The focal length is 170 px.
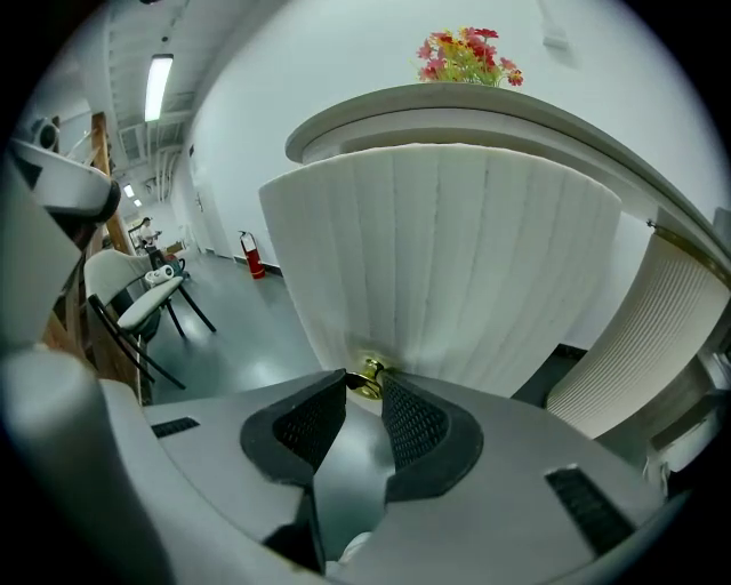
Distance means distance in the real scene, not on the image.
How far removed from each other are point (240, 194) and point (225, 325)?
1185mm

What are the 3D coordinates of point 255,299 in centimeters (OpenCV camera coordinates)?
(-89.3, 8.5, 125.8)

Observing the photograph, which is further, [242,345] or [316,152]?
[242,345]

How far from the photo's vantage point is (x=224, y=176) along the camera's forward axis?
128.6 centimetres

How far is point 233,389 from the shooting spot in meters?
0.617

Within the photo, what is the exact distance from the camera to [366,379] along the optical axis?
0.107 meters

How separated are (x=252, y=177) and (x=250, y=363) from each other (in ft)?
4.412

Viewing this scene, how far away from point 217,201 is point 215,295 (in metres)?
1.242

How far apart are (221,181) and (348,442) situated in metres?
2.443

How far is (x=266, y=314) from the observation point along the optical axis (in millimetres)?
1085

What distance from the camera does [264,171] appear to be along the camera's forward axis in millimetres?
987

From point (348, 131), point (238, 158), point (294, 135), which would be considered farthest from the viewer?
point (238, 158)

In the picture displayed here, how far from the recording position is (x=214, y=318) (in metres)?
1.083

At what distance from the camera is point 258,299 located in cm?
125.2

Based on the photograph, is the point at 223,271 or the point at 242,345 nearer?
the point at 242,345

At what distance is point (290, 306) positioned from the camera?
114.0 centimetres

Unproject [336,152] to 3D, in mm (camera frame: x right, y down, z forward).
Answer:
(-30, -139, 147)
